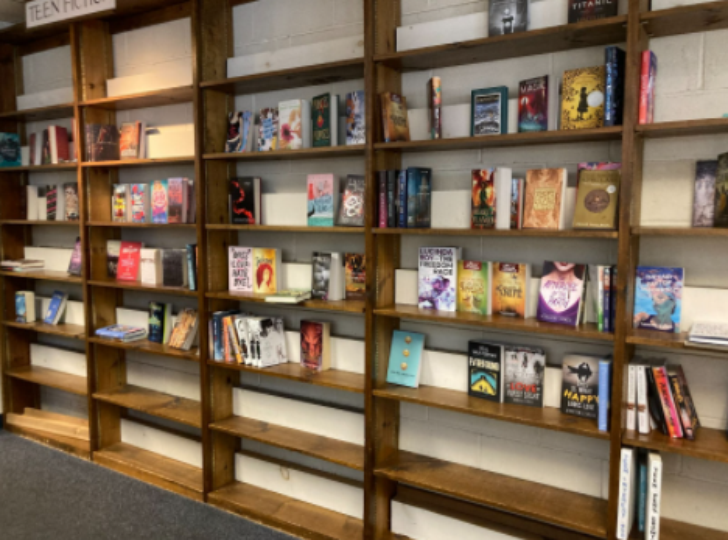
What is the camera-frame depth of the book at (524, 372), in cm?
228.5
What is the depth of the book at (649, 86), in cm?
188.4
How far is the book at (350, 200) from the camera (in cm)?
260.7
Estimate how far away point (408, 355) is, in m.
2.527
